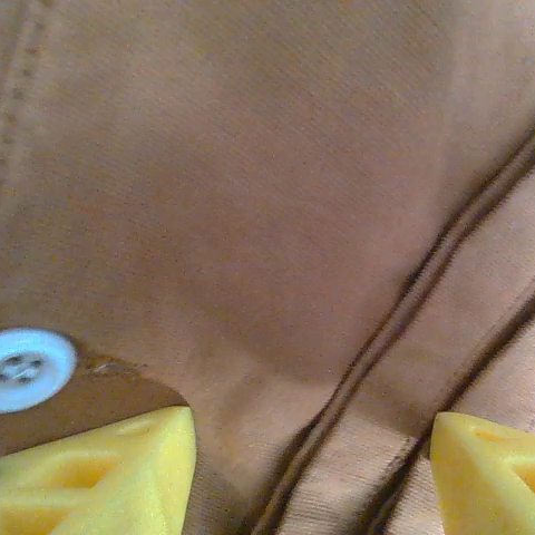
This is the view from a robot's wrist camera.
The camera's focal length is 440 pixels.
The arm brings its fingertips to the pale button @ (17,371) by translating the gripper 5.1 cm to the left, 2.4 cm up and 1.1 cm back.
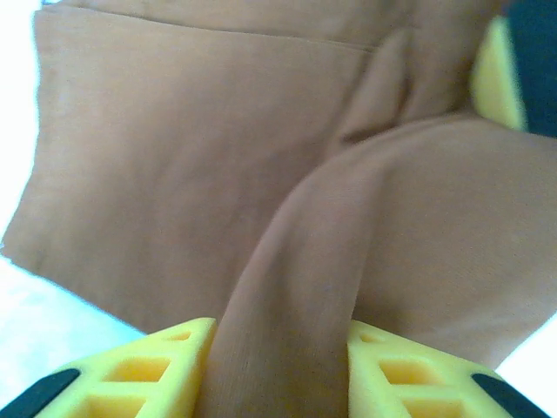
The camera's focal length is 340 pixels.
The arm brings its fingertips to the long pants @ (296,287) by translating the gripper 0.5 cm to the right, 1.7 cm up and 0.0 cm forward.
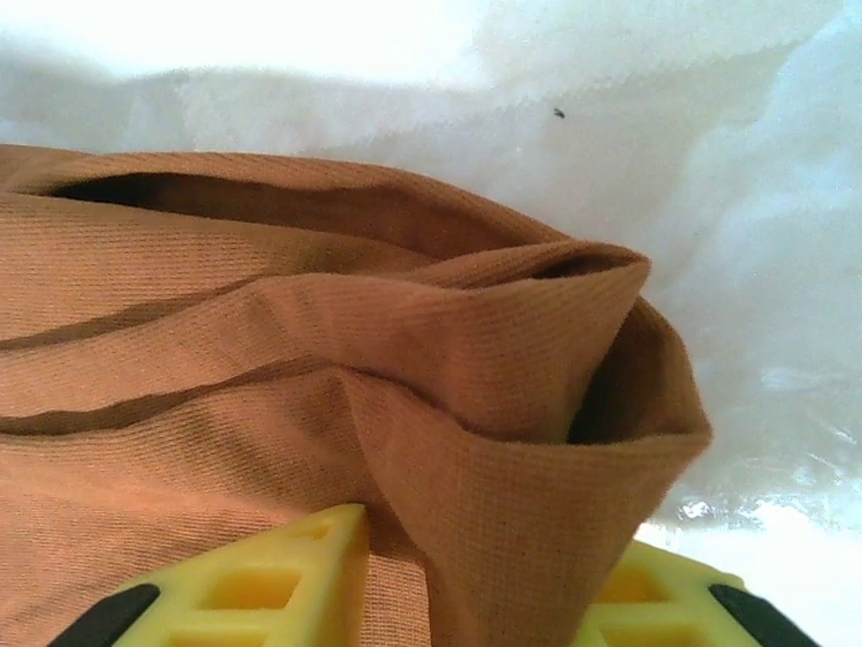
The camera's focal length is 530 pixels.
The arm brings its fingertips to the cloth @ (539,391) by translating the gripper 1.2 cm to the right, 3.8 cm up and 1.5 cm back.
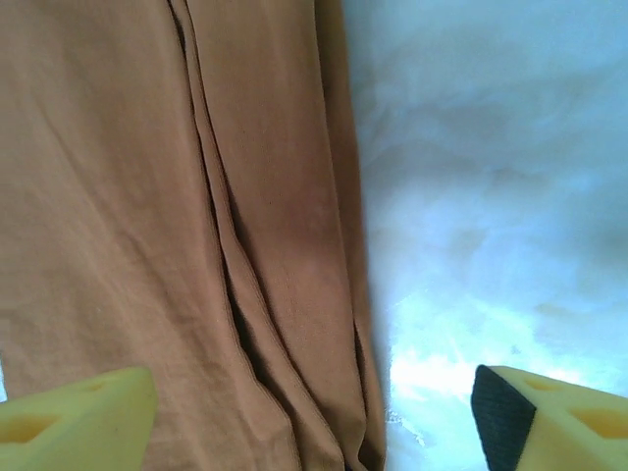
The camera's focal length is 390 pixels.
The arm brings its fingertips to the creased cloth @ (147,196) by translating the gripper 8.2 cm to the left, 0.9 cm up and 11.1 cm forward.
